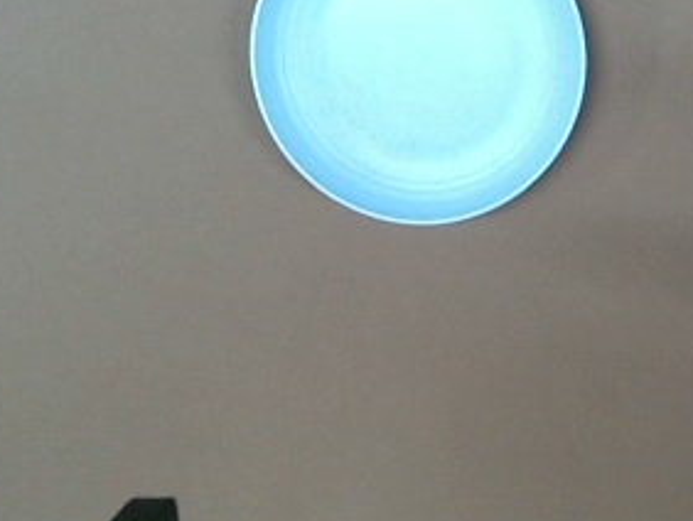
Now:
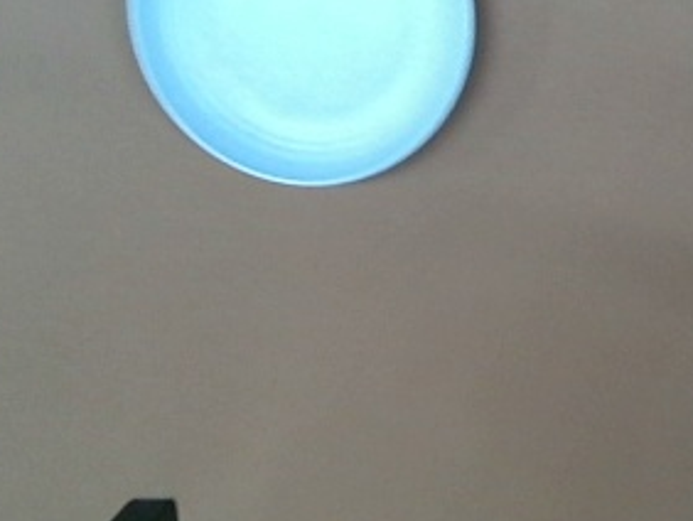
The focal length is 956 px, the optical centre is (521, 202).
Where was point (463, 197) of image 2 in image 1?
[574, 228]
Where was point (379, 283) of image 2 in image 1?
[492, 315]
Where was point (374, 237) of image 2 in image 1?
[487, 270]
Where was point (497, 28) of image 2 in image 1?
[605, 62]
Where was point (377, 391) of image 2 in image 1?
[491, 420]
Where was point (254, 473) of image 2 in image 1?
[370, 506]
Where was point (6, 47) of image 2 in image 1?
[123, 102]
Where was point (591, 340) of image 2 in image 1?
out of view
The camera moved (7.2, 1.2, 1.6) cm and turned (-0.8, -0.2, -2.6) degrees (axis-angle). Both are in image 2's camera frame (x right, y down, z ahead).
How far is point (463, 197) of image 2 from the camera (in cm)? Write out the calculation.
Same point in image 1: (574, 228)
Lens distortion: small
Without the rotation = (574, 228) rotated by (0.8, 0.2, 2.6) degrees = (576, 217)
Shift in x = 576 - 463 = 113 px
Pixels from centre = 576 - 521 = 55 px
Depth = (focal length * move right - pixels from centre * move ahead) / shift = (956 * 7.2 - 55 * 1.6) / 113 = (6883.2 - 88) / 113 = 6795.2 / 113 = 60.1 cm
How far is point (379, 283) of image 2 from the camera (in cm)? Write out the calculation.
Same point in image 1: (492, 315)
Lens distortion: small
Without the rotation = (492, 315) rotated by (0.8, 0.2, 2.6) degrees = (491, 300)
Shift in x = 491 - 379 = 112 px
Pixels from centre = 491 - 521 = -30 px
Depth = (focal length * move right - pixels from centre * move ahead) / shift = (956 * 7.2 - (-30) * 1.6) / 112 = (6883.2 - (-48)) / 112 = 6931.2 / 112 = 61.9 cm
